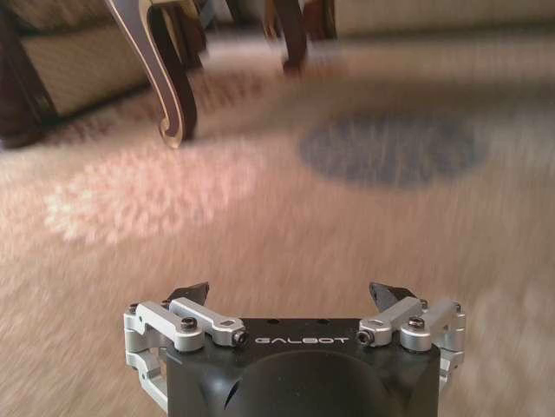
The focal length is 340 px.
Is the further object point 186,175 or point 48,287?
point 186,175

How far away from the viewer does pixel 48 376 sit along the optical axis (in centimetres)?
33.2

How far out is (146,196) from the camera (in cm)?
56.2

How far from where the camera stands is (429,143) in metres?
0.559

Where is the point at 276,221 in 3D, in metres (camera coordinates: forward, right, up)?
(0.460, 0.004, -0.014)

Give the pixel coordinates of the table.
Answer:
(170, 69)

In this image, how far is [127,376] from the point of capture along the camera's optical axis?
1.029 ft

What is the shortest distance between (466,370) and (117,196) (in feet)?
1.790

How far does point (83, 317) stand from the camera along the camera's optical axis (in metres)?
0.380

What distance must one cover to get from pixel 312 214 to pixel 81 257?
32.4 cm

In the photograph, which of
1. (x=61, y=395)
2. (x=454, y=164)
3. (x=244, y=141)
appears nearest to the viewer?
(x=61, y=395)

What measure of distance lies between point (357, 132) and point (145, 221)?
39.6 centimetres

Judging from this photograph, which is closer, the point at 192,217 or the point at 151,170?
the point at 192,217

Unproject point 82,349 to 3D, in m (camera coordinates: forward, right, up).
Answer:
(0.346, -0.196, -0.143)

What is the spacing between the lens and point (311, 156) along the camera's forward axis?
57.6cm

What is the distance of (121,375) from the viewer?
315 mm

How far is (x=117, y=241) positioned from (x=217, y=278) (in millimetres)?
181

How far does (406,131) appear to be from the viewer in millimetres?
620
